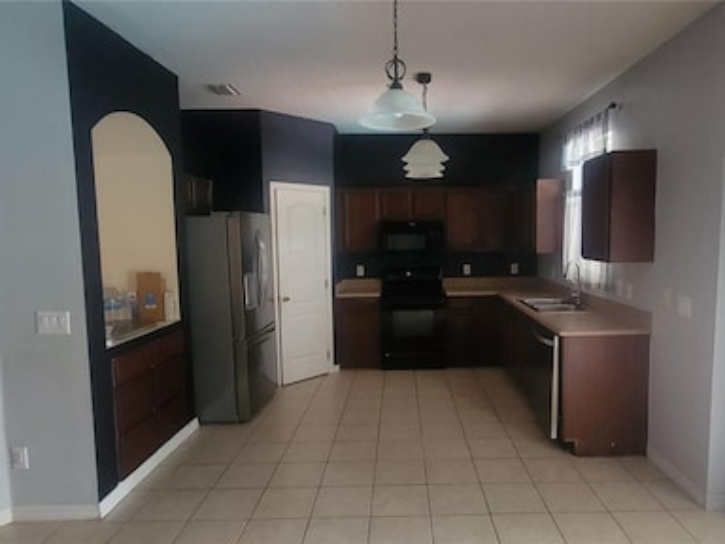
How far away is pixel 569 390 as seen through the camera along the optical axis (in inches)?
123

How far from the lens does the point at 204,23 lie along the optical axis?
2.82 metres

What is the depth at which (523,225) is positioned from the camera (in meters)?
5.60

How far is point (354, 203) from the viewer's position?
18.5 feet

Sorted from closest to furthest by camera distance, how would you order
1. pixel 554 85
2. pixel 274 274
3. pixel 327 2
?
1. pixel 327 2
2. pixel 554 85
3. pixel 274 274

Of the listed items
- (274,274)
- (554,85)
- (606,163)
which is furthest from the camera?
(274,274)

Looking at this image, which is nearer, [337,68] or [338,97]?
[337,68]

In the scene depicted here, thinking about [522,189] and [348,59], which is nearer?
[348,59]

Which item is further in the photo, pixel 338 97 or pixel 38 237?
pixel 338 97

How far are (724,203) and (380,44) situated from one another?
2187 millimetres

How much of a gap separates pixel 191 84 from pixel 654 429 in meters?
4.30

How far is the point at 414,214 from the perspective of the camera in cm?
565

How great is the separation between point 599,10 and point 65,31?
281cm

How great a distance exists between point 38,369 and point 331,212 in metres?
3.32

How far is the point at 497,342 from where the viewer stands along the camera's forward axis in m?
5.42

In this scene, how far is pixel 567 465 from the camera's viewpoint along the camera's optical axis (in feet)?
9.96

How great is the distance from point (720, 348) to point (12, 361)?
3828 mm

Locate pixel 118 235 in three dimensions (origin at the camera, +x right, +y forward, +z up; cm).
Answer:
(-185, 384, 28)

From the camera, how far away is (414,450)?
3.39 m

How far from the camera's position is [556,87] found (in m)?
3.81

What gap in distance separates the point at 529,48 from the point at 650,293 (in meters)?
1.81

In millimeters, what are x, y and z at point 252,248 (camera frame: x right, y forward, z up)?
(-925, 4204, 202)

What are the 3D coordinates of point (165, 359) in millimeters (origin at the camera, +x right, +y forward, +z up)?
(-1367, 3503, -621)
